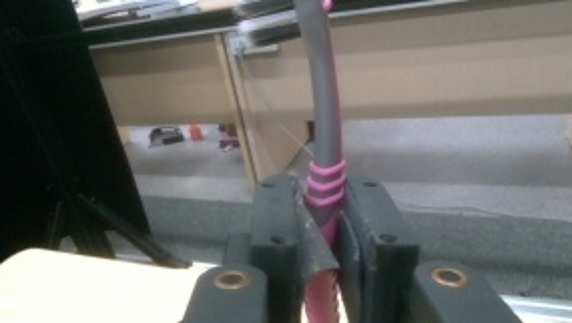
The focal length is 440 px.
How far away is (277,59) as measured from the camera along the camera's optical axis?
1.452 m

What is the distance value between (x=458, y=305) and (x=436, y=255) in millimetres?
1365

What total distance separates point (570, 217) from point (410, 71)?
664 millimetres

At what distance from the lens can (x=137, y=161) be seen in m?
2.283

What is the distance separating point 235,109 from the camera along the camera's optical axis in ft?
5.184

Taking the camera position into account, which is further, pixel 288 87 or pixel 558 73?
pixel 288 87

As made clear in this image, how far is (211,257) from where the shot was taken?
145.6cm

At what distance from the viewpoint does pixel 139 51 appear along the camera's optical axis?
1.596 m

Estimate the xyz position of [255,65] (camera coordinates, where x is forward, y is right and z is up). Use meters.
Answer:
(1.491, -0.103, 0.325)

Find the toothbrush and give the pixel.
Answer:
[330,121]

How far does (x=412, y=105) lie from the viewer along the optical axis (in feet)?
4.528

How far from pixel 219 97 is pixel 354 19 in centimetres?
55.7

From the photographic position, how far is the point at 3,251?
125.1 centimetres

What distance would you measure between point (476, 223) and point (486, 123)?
75.7 cm

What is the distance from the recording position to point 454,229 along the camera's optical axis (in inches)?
55.19

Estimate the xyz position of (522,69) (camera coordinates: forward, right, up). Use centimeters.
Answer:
(123.4, 65.6, 25.5)

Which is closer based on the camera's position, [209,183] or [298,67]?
[298,67]
